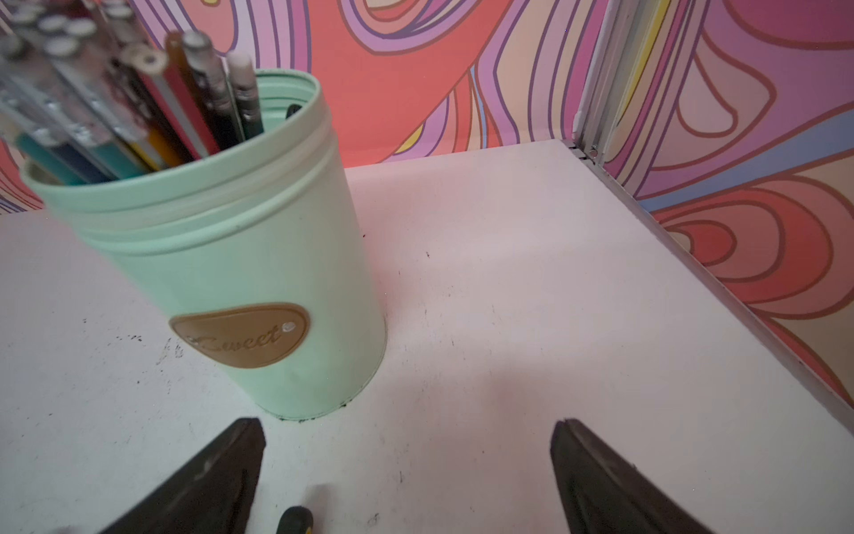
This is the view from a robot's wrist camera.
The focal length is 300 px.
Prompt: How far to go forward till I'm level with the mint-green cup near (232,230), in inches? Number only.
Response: 1.1

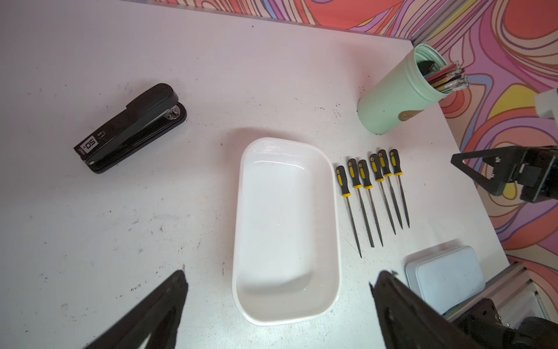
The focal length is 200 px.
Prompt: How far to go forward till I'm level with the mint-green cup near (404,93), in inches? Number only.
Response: 13.7

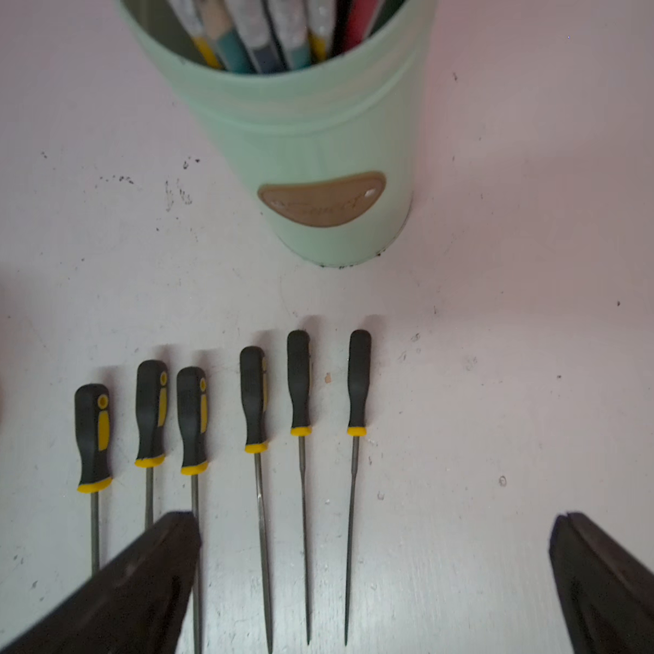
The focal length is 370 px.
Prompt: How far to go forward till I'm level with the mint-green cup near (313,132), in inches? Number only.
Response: 3.0

